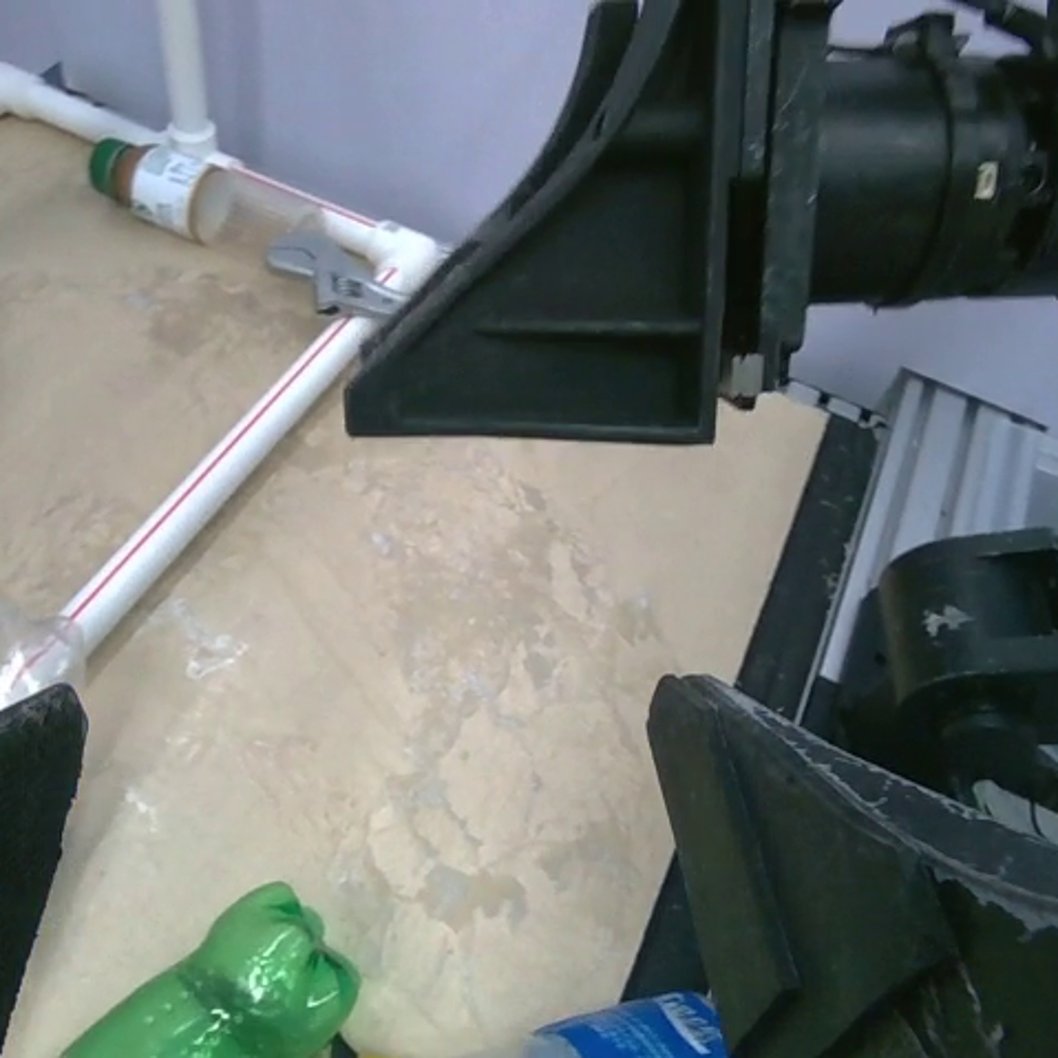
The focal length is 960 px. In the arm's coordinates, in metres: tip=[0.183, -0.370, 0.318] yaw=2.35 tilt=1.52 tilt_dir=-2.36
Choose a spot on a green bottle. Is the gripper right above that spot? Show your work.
Green bottle: at (252, 1003)
Where the gripper would land: below the picture
Gap right in the picture ≈ -0.039 m
Gap up in the picture ≈ 0.009 m
Picture right, in the arm's axes = (cos(yaw), sin(yaw)) = (cos(2.35), sin(2.35)) = (-0.703, 0.711)
Picture up, in the arm's axes = (-sin(yaw), cos(yaw)) = (-0.711, -0.703)
Move = gap right * picture right + gap up * picture up = -0.039 * (-0.703, 0.711) + 0.009 * (-0.711, -0.703) = (0.021, -0.034) m
New position = tip + move = (0.183, -0.370) + (0.021, -0.034) = (0.204, -0.404) m
Length of the move = sqrt(0.021^2 + (-0.034)^2) = 0.040 m
Lined up (within 0.02 m)? 0.040 >= 0.02, so no
